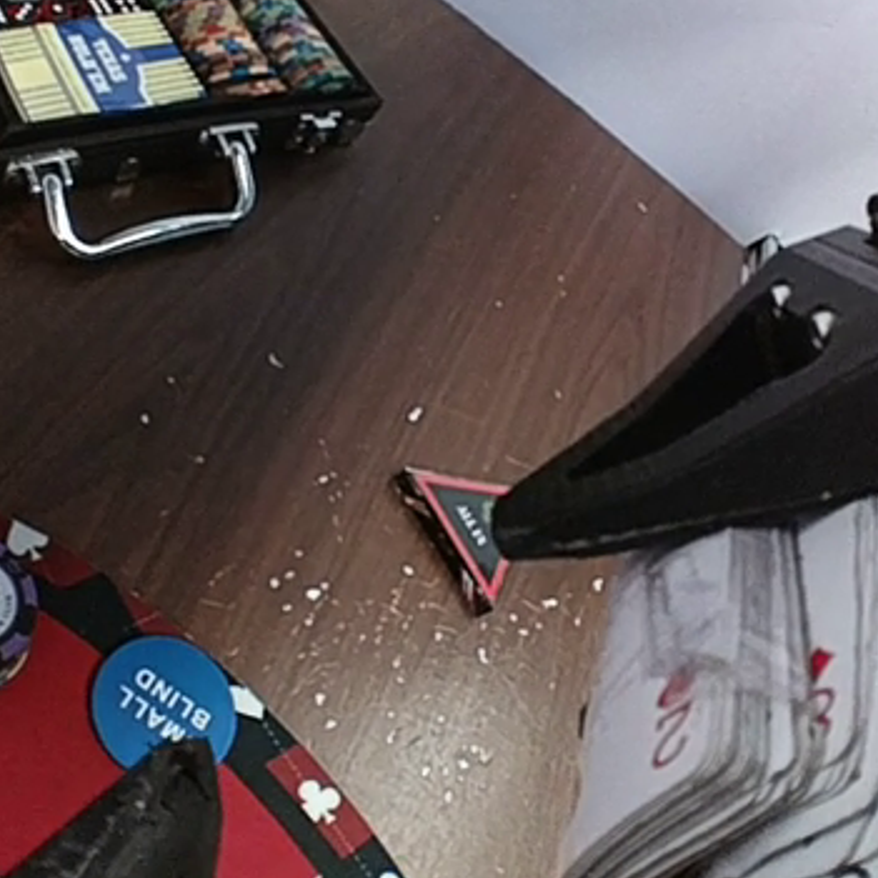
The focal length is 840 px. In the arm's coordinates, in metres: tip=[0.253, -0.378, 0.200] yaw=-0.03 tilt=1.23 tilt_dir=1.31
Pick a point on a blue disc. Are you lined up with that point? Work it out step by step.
Blue disc: pixel (158, 691)
Going straight down, the gripper lands at: (500, 790)
Error right in the picture ≈ -0.015 m
Error up in the picture ≈ 0.057 m
Picture right, in the arm's axes = (cos(yaw), sin(yaw)) = (cos(-0.03), sin(-0.03)) = (1.000, -0.030)
Picture up, in the arm's axes = (-sin(yaw), cos(yaw)) = (0.030, 1.000)
Move = error right × picture right + error up × picture up = -0.015 × (1.000, -0.030) + 0.057 × (0.030, 1.000) = (-0.013, 0.057) m
Target = tip + move = (0.253, -0.378) + (-0.013, 0.057) = (0.240, -0.321) m
Distance to move = √((-0.013)² + 0.057²) = 0.058 m
Lined up (within 0.02 m)? 0.058 ≥ 0.02, so no
